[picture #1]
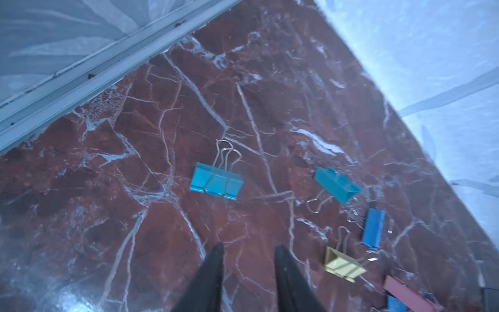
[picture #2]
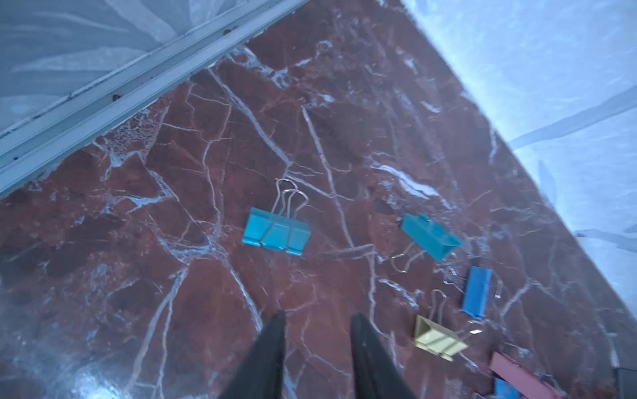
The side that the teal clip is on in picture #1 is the right.
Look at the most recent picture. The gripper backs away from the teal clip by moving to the left.
